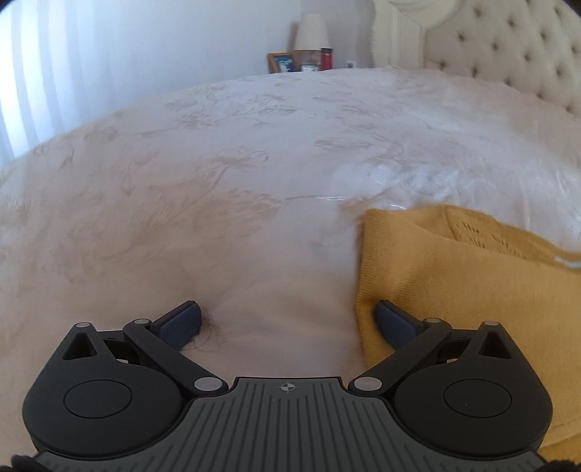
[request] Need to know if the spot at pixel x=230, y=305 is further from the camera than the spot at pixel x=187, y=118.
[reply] no
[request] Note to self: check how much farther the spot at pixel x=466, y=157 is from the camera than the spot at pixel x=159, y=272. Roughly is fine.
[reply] 0.14 m
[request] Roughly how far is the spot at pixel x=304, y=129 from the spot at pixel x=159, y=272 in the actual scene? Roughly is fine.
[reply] 0.25 m
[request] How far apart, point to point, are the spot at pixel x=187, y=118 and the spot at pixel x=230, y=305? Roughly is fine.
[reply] 0.34 m
